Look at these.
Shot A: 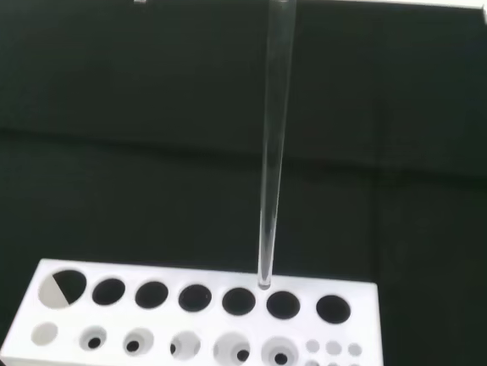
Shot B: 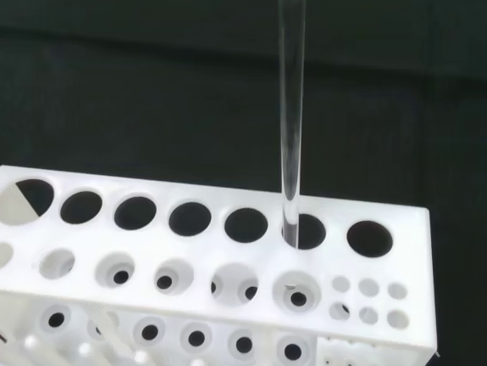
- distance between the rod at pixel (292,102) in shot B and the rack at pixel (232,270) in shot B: 21.5 cm
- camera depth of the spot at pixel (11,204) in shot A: 51.6 cm
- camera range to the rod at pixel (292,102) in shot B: 42.8 cm
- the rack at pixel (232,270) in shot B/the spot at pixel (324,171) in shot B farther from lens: The spot at pixel (324,171) in shot B
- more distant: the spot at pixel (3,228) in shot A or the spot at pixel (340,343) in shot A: The spot at pixel (3,228) in shot A
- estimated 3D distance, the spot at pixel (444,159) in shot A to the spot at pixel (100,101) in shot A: 39.6 cm
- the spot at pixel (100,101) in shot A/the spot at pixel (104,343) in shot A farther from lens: The spot at pixel (100,101) in shot A
